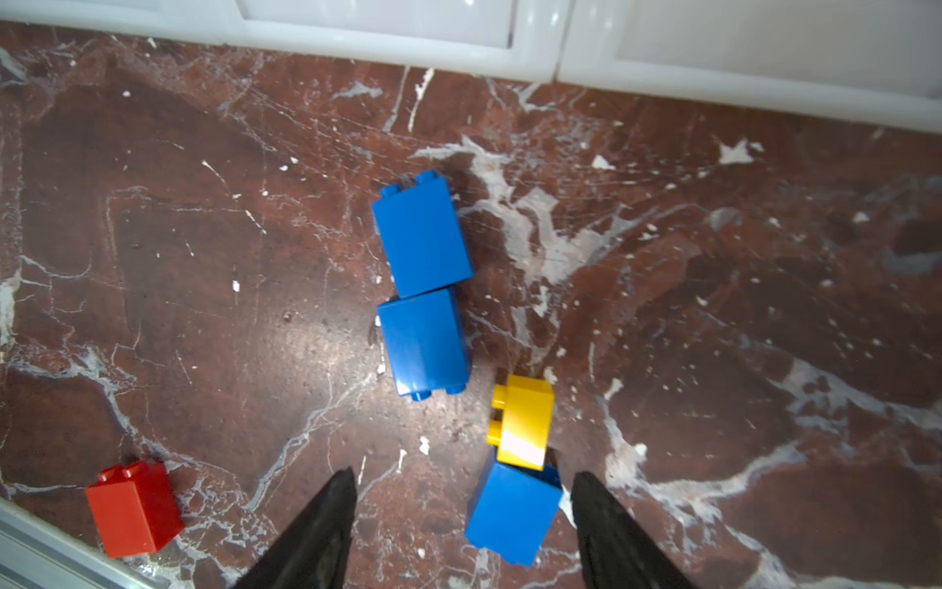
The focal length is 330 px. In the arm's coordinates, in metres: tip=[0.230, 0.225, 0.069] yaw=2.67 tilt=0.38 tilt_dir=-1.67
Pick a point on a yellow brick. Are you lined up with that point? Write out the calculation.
Yellow brick: pixel (523, 426)
Spot straight below the gripper: (475, 394)
Error right in the picture ≈ 0.022 m
Error up in the picture ≈ -0.005 m
Picture right, in the arm's axes = (cos(yaw), sin(yaw)) = (cos(2.67), sin(2.67)) = (-0.891, 0.454)
Picture up, in the arm's axes = (-sin(yaw), cos(yaw)) = (-0.454, -0.891)
Move = error right · picture right + error up · picture up = 0.022 · (-0.891, 0.454) + (-0.005) · (-0.454, -0.891) = (-0.017, 0.014) m
Target = tip + move = (0.230, 0.225) + (-0.017, 0.014) = (0.213, 0.239) m
Length of the move = √((-0.017)² + 0.014²) = 0.022 m
Lined up (within 0.02 m)? 0.022 ≥ 0.02, so no
